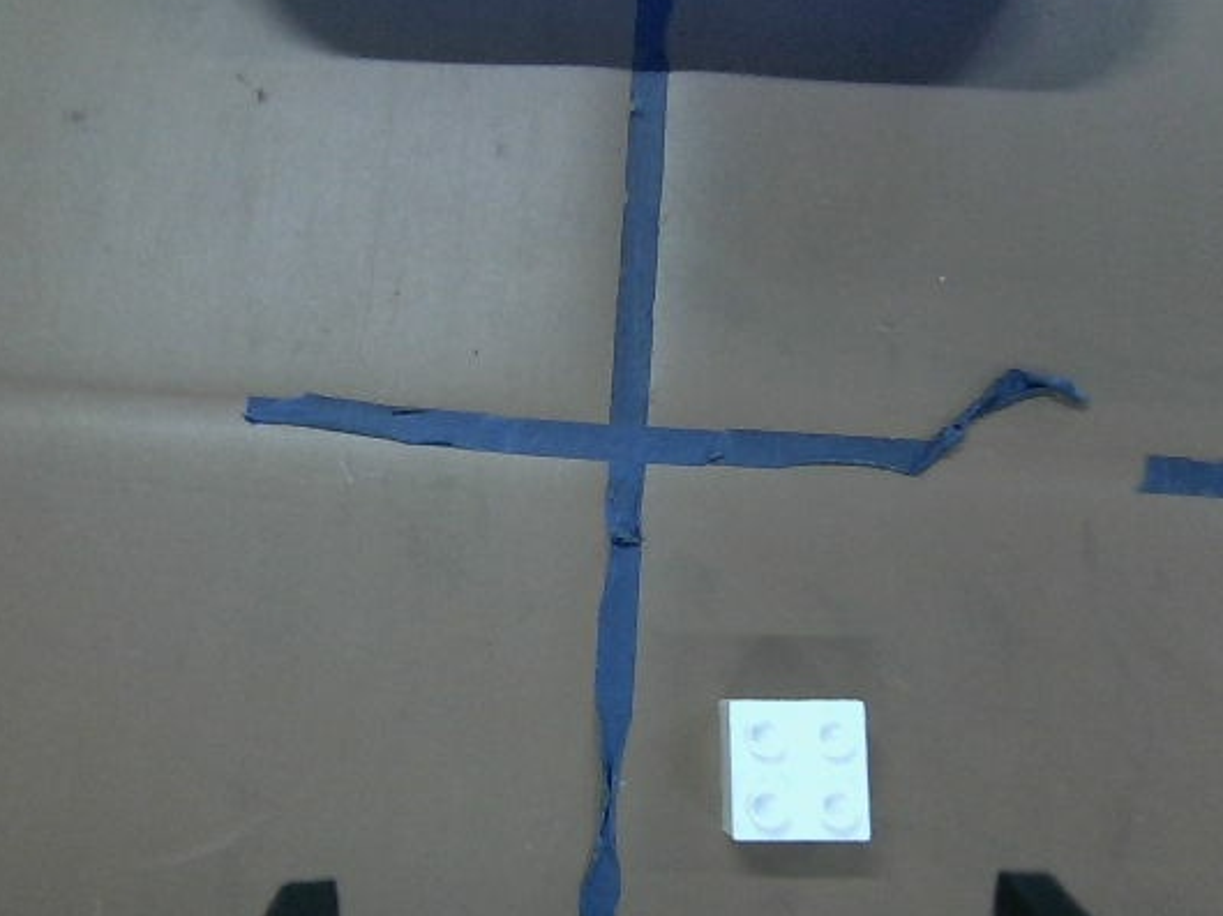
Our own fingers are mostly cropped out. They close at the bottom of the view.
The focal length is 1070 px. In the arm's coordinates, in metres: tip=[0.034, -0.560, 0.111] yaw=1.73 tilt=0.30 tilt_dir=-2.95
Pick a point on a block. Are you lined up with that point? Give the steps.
Block: at (794, 757)
Where the gripper would land: (638, 843)
Error right in the picture ≈ 0.037 m
Error up in the picture ≈ 0.020 m
Picture right, in the arm's axes = (cos(yaw), sin(yaw)) = (cos(1.73), sin(1.73)) = (-0.159, 0.987)
Picture up, in the arm's axes = (-sin(yaw), cos(yaw)) = (-0.987, -0.159)
Move = error right · picture right + error up · picture up = 0.037 · (-0.159, 0.987) + 0.020 · (-0.987, -0.159) = (-0.026, 0.033) m
Target = tip + move = (0.034, -0.560) + (-0.026, 0.033) = (0.008, -0.527) m
Length of the move = √((-0.026)² + 0.033²) = 0.042 m
Lined up (within 0.02 m)? 0.042 ≥ 0.02, so no
